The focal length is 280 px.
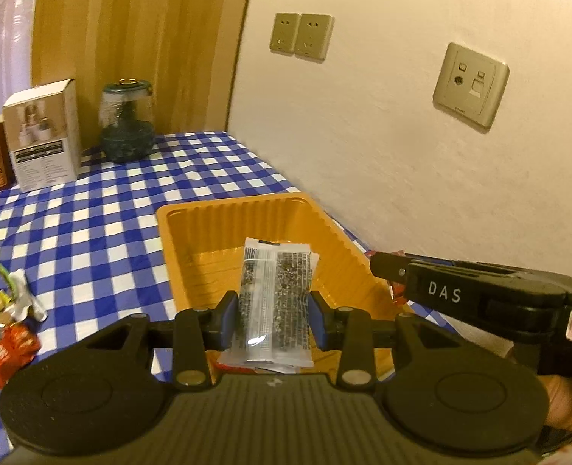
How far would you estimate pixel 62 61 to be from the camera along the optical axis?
14.29 inches

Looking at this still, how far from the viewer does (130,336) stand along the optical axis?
74 mm

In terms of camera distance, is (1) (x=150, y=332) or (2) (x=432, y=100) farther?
(2) (x=432, y=100)

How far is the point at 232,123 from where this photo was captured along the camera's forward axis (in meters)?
0.71

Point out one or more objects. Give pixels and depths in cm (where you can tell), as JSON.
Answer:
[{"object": "white carton", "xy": [43, 136], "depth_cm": 34.0}, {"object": "glass jar", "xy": [128, 121]}, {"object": "orange tray", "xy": [191, 231], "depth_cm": 34.3}, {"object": "wall", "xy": [414, 159], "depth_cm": 34.6}]

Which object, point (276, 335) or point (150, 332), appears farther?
point (276, 335)

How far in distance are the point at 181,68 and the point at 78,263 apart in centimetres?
50.2

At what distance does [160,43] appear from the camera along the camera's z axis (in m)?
0.48

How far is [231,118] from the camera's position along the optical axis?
2.330ft

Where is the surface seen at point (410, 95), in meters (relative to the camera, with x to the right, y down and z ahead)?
(0.169, -0.182, 0.322)

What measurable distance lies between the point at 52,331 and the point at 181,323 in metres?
0.27

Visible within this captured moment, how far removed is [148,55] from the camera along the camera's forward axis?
1.589ft

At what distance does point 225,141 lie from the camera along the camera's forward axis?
0.67 metres

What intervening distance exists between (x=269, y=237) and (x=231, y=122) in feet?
1.49

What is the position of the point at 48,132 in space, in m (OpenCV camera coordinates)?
(-0.415, -0.175, 0.343)

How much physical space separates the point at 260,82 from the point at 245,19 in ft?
0.65

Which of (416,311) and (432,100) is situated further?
(416,311)

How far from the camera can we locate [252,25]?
0.54 metres
